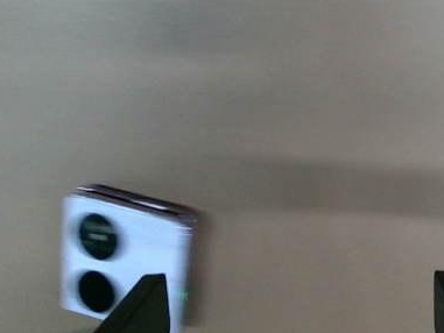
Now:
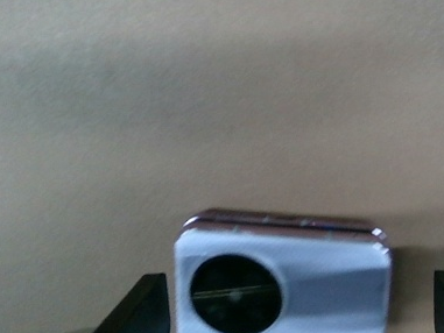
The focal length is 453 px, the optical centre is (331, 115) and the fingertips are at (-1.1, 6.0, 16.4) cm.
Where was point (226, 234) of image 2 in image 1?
[98, 201]
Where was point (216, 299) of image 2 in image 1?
[87, 237]
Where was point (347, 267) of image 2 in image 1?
[161, 232]
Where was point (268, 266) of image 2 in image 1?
[118, 223]
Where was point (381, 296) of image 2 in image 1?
[179, 253]
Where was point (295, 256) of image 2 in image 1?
[133, 221]
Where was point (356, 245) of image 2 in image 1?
[168, 221]
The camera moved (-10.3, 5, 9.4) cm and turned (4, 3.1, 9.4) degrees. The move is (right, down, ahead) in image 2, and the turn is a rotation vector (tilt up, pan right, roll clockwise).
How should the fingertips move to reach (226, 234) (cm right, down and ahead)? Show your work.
In image 1: (98, 201)
Lens distortion: small
With the camera's turn undone = (98, 201) rotated by (-4, -3.1, -9.4) degrees = (82, 278)
Shift in x = 82 - 226 = -144 px
Pixels from centre = 82 - 331 = -249 px
Depth = (focal length × move right - pixels from centre × move ahead) / shift = (453 × (-10.3) - (-249) × 9.4) / (-144) = (-4665.9 - (-2340.6)) / (-144) = -2325.3 / (-144) = 16.1 cm
Right of the camera = (x - centre x) × depth / focal length = (226 - 331) × 16.1 / 453 = -3.7 cm
Down from the camera = (y - centre y) × depth / focal length = (234 - 115) × 16.1 / 453 = 4.2 cm
Offset = (right, down, depth) - fingertips = (-3.7, 4.2, 16.1) - (-1.1, 6.0, 16.4) = (-2.6, -1.8, -0.3) cm
Between the fingers? maybe
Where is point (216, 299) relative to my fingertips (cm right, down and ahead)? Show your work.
In image 1: (87, 237)
Lens distortion: small
With the camera's turn undone = (87, 237) rotated by (-4, -3.1, -9.4) degrees = (75, 319)
Shift in x = 75 - 216 = -141 px
Pixels from centre = 75 - 331 = -256 px
Depth = (focal length × move right - pixels from centre × move ahead) / shift = (453 × (-10.3) - (-256) × 9.4) / (-141) = (-4665.9 - (-2406.4)) / (-141) = -2259.5 / (-141) = 16.0 cm
Right of the camera = (x - centre x) × depth / focal length = (216 - 331) × 16.0 / 453 = -4.1 cm
Down from the camera = (y - centre y) × depth / focal length = (299 - 115) × 16.0 / 453 = 6.5 cm
Offset = (right, down, depth) - fingertips = (-4.1, 6.5, 16.0) - (-1.1, 6.0, 16.4) = (-3.0, 0.5, -0.4) cm
Between the fingers? maybe
